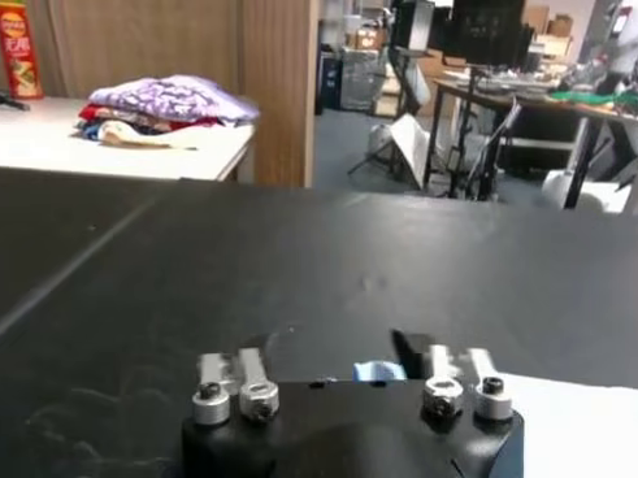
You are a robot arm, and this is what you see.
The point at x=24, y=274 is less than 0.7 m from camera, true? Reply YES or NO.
YES

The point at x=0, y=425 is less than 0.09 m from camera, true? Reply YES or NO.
NO

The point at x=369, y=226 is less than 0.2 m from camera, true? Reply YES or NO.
NO

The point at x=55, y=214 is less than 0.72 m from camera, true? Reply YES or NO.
YES

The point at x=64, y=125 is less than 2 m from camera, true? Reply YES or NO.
YES

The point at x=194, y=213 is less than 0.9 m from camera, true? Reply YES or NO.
YES

